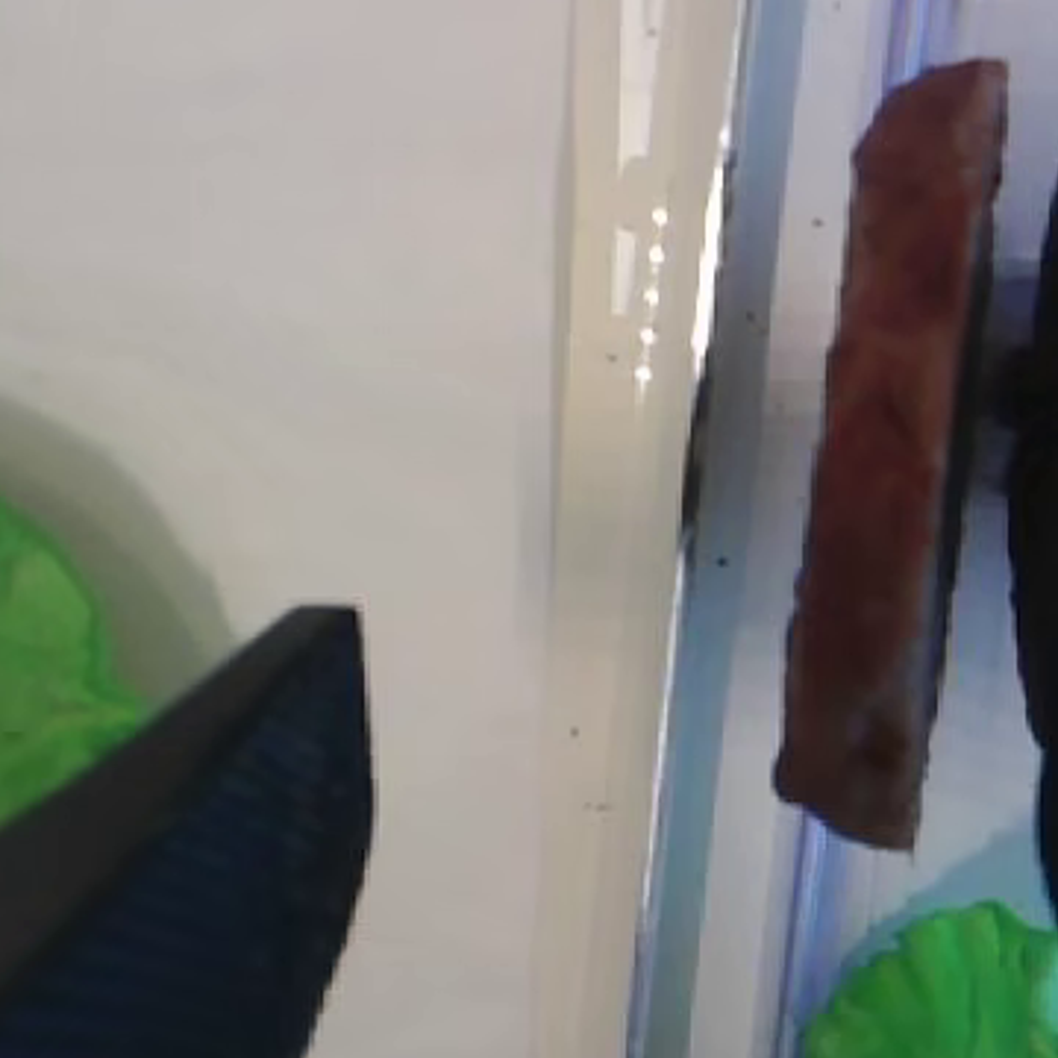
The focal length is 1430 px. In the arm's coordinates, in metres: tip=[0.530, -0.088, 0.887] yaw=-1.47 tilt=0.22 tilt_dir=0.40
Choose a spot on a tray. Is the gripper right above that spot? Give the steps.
Tray: at (642, 333)
Where the gripper would land: (744, 459)
Offset right in the image ≈ -0.016 m
Offset up in the image ≈ 0.020 m
Image right, in the arm's axes = (cos(yaw), sin(yaw)) = (cos(-1.47), sin(-1.47)) = (0.101, -0.995)
Image up, in the arm's axes = (-sin(yaw), cos(yaw)) = (0.995, 0.101)
Move = offset right × image right + offset up × image up = -0.016 × (0.101, -0.995) + 0.020 × (0.995, 0.101) = (0.018, 0.018) m
Goal = tip + move = (0.530, -0.088) + (0.018, 0.018) = (0.548, -0.070) m
Distance to move = √(0.018² + 0.018²) = 0.025 m
Lined up (within 0.02 m)? 0.025 ≥ 0.02, so no
